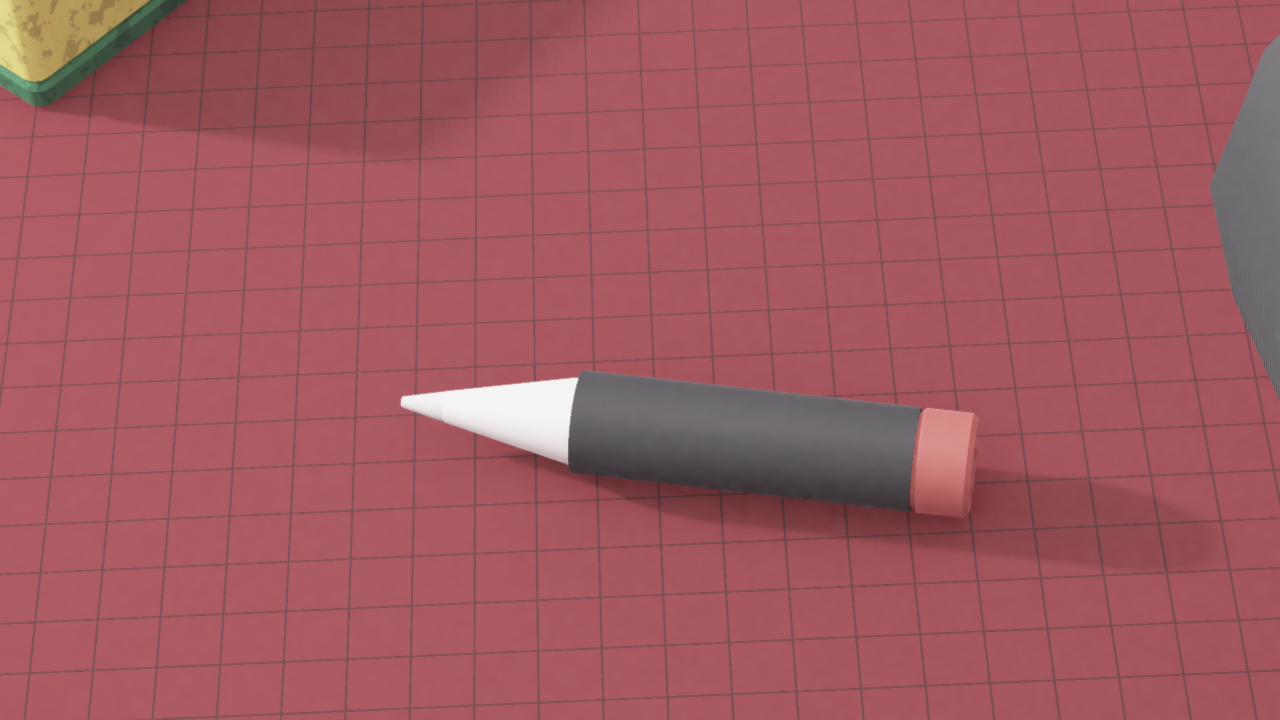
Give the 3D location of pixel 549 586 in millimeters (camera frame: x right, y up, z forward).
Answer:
(-16, -40, 609)

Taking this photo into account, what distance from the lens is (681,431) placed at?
24.01 inches

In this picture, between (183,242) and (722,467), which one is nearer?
(722,467)

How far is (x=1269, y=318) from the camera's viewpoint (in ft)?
1.275

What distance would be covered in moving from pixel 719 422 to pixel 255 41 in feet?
0.502

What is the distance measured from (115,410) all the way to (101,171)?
0.063 metres

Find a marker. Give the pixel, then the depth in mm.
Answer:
(730, 438), 608 mm

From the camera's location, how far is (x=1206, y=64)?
2.266 ft

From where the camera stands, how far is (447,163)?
26.75 inches

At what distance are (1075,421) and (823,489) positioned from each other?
5.3 cm

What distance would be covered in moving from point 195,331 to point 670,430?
0.329 feet

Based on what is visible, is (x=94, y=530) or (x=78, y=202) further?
(x=78, y=202)

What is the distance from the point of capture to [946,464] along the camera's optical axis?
23.75 inches

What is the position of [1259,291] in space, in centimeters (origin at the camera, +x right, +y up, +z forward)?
(7.0, 0.8, 39.1)

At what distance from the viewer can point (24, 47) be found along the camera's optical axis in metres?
0.680

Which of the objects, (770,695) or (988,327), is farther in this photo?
(988,327)

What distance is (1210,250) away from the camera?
25.87 inches

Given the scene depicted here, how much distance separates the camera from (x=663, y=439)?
0.610 meters
